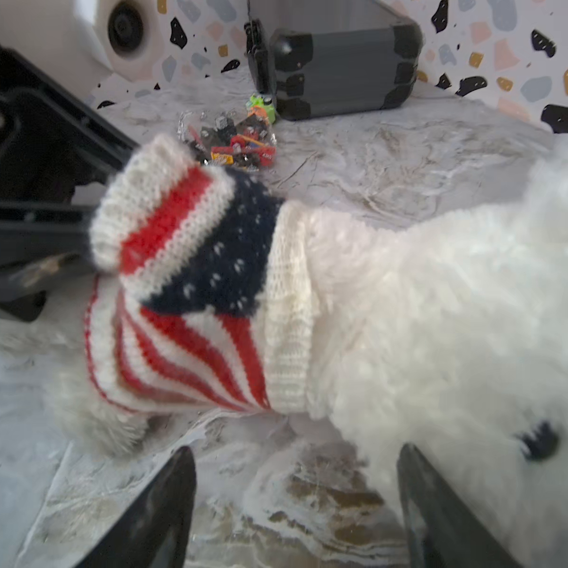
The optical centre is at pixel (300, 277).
### Give me the position of the unheld teddy bear, taking the gripper's closed fingertip point as the reference, in cm along the camera axes (x forward, y right, z up).
(-0.4, 6.7, 3.6)

